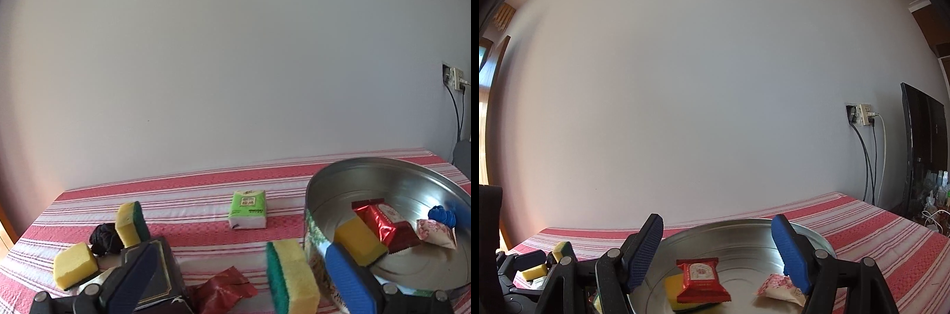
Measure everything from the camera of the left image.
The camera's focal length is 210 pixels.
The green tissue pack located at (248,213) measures 51 mm across.
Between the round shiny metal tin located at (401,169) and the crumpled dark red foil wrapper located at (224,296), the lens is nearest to the crumpled dark red foil wrapper.
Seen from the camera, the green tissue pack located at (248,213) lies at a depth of 277 mm.
